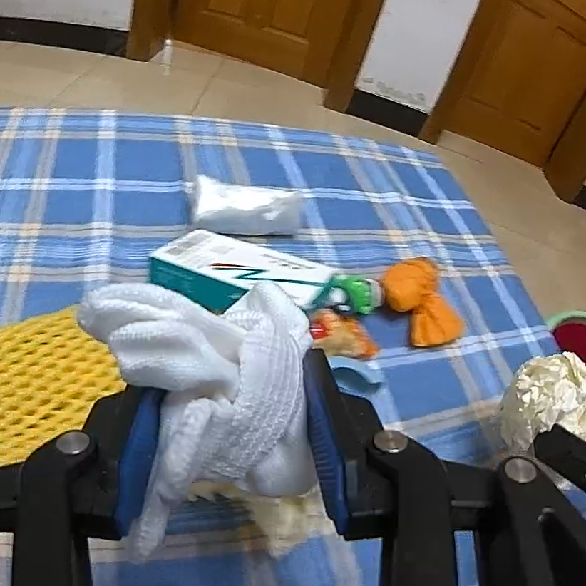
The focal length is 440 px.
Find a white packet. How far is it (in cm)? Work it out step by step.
Pixel: (245, 207)
Endpoints: (190, 201), (301, 219)
Apparent size = sqrt((301 - 190)**2 + (219 - 201)**2) = 112 px
Actual size ~ 7.5 cm
Distance = focal length * actual size / apparent size = 440 * 7.5 / 112 = 29.5 cm
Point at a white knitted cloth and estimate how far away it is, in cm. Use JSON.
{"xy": [224, 367], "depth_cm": 9.6}
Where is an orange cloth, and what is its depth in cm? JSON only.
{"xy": [424, 303], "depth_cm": 26.1}
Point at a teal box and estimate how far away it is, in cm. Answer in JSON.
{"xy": [237, 274], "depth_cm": 21.6}
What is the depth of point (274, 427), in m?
0.095
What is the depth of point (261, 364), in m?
0.100
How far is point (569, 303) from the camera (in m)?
1.230
